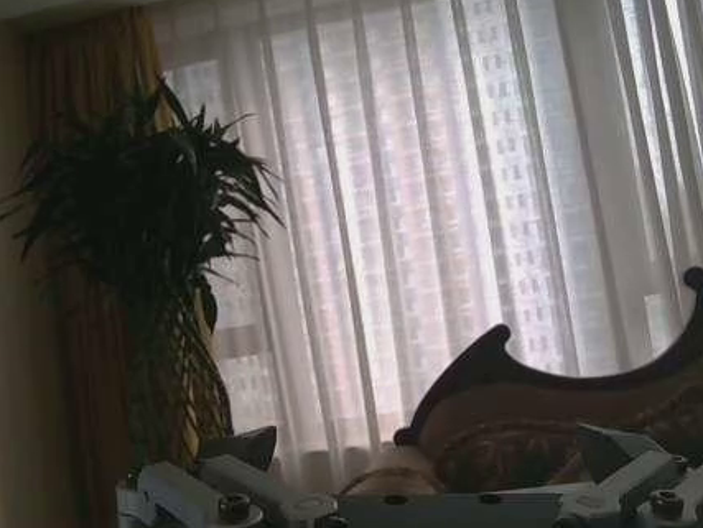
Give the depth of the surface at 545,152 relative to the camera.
About 233 cm.
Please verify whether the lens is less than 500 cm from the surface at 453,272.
yes
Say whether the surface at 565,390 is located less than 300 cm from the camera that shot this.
yes
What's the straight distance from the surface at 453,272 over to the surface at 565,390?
Best guess: 78 cm.
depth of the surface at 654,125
I'd say 226 cm.
